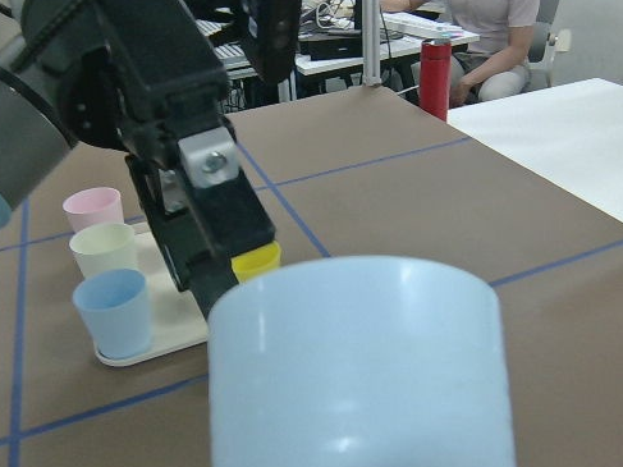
| longest side of the light-blue cup at x=110, y=301 | 10cm |
| width (the light-blue cup at x=110, y=301) | 7cm |
| estimated depth of the light-blue cup at x=110, y=301 | 67cm |
